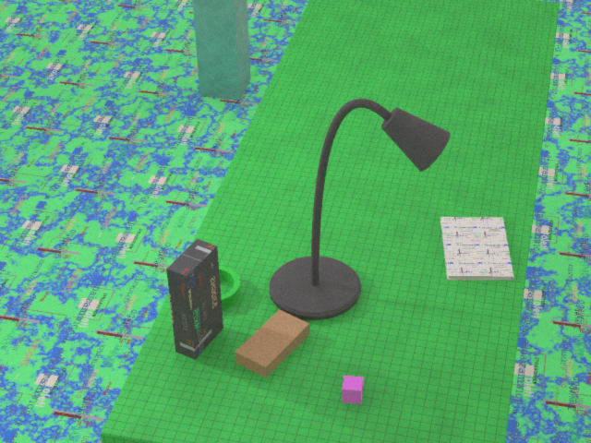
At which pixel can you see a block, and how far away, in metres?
(352, 389), 1.825 metres

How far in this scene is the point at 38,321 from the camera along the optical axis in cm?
333.5

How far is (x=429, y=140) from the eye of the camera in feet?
5.84

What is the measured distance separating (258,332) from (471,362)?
354 mm

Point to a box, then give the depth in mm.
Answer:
(195,298), 1860 mm

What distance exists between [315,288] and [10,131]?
2363mm

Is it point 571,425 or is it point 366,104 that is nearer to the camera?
point 366,104

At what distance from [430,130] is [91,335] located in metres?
1.75

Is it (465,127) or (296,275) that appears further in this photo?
(465,127)

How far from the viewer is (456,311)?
200.8 centimetres

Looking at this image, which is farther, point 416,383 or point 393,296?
point 393,296

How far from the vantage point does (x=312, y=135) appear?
2.44 meters

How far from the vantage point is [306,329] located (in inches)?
76.82

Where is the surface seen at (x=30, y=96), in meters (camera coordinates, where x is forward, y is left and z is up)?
(4.295, 0.973, 0.460)

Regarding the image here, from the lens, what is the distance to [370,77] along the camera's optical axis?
2.62 meters

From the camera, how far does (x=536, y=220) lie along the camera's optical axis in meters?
3.67

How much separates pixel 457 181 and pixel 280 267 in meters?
0.44

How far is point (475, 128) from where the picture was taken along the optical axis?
96.55 inches

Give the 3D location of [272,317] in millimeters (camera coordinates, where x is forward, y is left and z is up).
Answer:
(1966, 38, -162)
